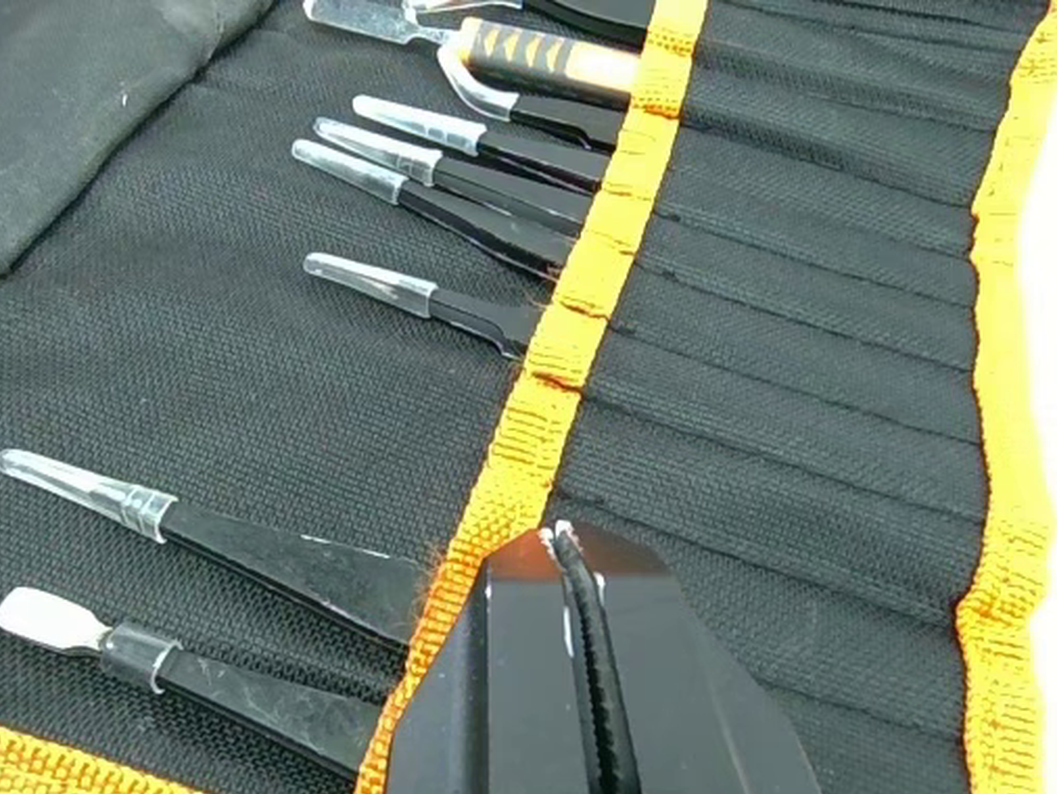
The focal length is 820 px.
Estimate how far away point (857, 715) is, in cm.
9.8
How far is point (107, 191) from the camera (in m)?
0.134
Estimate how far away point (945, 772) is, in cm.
9.5
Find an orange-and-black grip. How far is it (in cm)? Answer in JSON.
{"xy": [542, 61], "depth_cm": 15.4}
